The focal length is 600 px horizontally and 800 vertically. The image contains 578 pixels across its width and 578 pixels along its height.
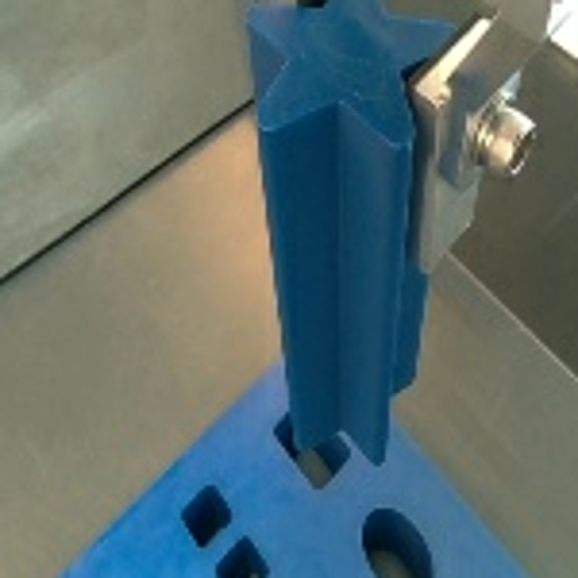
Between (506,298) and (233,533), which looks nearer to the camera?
(233,533)

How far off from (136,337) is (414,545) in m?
0.241

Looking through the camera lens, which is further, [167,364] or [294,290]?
[167,364]

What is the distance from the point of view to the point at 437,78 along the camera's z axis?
0.347 ft

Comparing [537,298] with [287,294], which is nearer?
[287,294]

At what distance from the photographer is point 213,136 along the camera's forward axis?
572 mm

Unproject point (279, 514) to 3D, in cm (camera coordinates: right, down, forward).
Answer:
(-0.5, 9.6, 34.1)

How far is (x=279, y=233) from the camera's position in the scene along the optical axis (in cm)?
12.3

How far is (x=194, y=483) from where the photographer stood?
1.159ft

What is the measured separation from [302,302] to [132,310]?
36.6 cm

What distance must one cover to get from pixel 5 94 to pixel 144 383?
0.696 ft

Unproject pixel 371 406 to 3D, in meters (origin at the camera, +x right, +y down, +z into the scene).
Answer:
(0.022, 0.023, 0.155)

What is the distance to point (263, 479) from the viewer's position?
35.2cm

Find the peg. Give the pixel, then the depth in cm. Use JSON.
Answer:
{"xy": [348, 236], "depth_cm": 12.7}

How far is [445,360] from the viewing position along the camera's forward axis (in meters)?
0.441

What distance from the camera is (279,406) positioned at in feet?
1.227

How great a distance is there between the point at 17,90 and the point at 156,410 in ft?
0.760

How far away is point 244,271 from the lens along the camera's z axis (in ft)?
1.617
